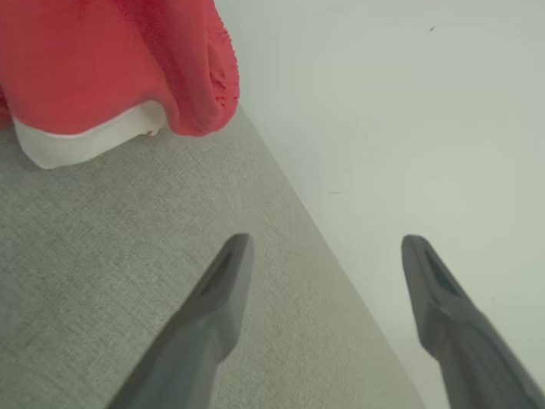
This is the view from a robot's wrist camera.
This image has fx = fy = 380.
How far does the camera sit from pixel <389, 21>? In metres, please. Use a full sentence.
Pixel <389, 21> appears at a camera distance of 0.534 m.
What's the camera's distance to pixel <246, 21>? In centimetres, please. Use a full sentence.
The camera is separated from pixel <246, 21> by 55.9 cm.
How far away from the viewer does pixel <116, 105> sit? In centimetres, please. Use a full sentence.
The range from the camera to pixel <116, 105> is 16.1 cm.
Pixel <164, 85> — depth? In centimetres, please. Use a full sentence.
Pixel <164, 85> sits 18.3 cm from the camera.
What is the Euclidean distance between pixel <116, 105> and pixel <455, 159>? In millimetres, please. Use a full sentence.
The actual distance between pixel <116, 105> and pixel <455, 159> is close to 590 mm.
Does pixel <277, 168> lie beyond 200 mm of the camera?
yes
